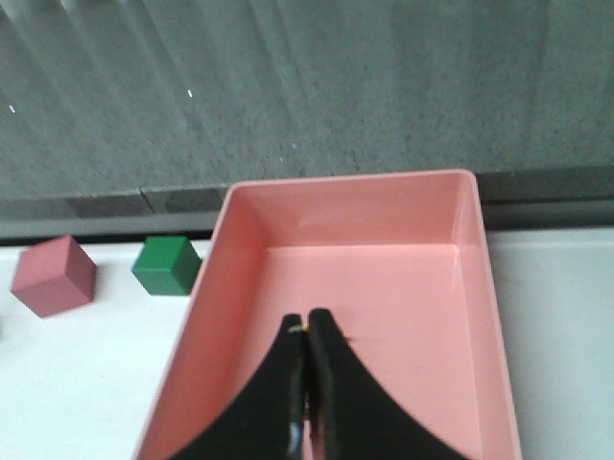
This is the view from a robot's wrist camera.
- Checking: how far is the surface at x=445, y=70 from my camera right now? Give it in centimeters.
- 47.3 cm
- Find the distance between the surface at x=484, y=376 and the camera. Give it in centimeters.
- 36.8 cm
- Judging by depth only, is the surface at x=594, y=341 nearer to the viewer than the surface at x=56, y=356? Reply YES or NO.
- YES
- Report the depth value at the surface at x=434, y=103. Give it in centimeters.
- 48.3 cm
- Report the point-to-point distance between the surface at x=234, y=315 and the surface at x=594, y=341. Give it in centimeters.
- 32.4 cm
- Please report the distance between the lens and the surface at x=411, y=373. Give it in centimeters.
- 42.0 cm
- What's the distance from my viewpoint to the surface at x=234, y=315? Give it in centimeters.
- 46.5 cm
